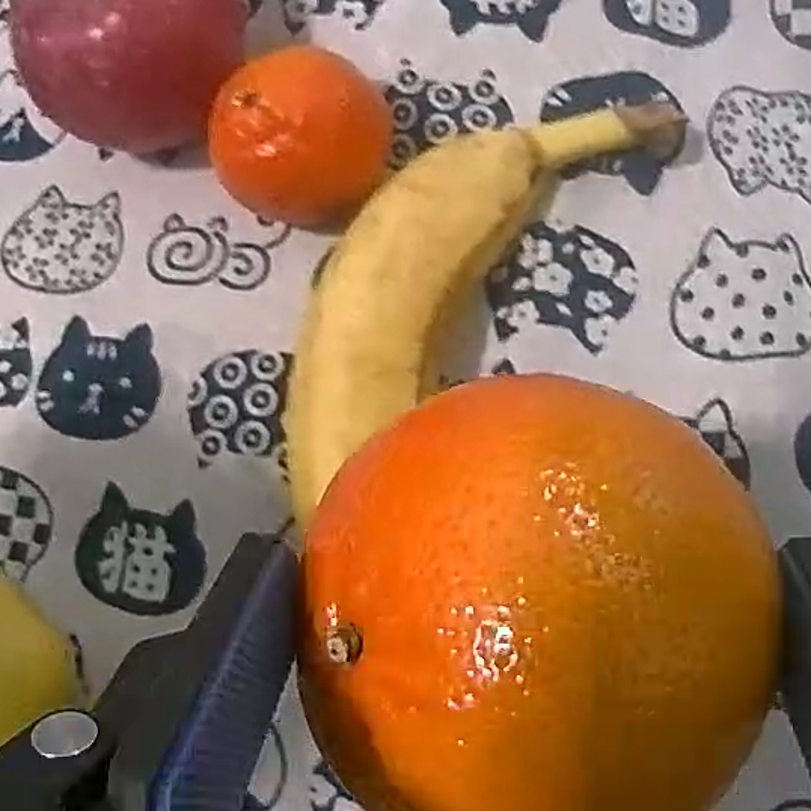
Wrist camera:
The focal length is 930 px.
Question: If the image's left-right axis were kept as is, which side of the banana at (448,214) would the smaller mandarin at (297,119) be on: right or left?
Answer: left

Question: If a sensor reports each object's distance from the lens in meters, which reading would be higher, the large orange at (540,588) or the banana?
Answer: the banana

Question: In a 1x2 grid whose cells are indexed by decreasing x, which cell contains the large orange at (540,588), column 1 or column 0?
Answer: column 0

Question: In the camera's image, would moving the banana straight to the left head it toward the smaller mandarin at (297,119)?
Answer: yes

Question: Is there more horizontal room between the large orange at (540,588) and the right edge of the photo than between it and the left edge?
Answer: no

